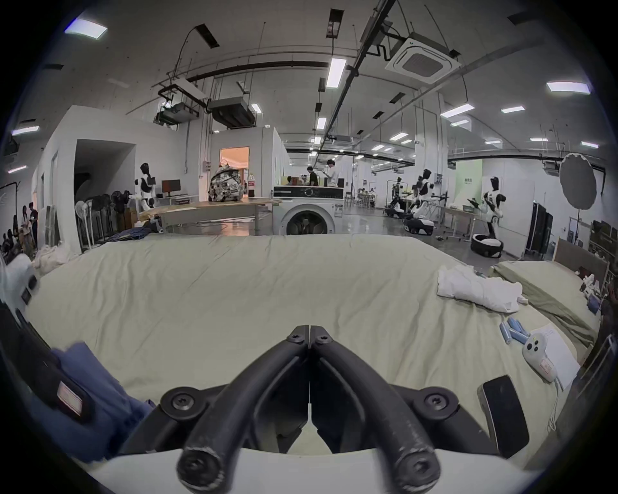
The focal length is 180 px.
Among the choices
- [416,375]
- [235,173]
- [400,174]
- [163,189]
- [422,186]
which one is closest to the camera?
[416,375]

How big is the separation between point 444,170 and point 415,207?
3117 millimetres

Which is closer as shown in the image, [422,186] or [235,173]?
[235,173]

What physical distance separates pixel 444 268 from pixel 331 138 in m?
8.369

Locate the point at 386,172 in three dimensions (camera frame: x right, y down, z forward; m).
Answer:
(3.331, -3.194, 6.997)

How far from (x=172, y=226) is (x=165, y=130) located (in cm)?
568.0

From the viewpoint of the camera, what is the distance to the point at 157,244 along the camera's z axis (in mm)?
729

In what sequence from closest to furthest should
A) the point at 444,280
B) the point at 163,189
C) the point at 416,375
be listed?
the point at 416,375, the point at 444,280, the point at 163,189

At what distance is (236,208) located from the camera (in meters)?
1.240

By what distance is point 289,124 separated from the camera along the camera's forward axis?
7322 mm

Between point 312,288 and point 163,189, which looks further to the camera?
point 163,189

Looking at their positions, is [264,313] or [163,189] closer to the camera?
[264,313]

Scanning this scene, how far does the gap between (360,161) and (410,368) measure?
824.2cm

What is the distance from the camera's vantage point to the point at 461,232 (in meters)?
4.150

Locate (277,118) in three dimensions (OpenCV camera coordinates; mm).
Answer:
(-1461, -5970, 7111)

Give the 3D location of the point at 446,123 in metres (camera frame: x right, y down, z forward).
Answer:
(5.162, -4.655, 4.532)

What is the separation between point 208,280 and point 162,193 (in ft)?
18.922

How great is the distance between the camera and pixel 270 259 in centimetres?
64.3

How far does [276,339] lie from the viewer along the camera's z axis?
30.3 centimetres

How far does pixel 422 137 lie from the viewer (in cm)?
498.3

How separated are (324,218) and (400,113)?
7.234m

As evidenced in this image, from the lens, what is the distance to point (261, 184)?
6046mm

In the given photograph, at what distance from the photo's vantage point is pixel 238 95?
5402mm
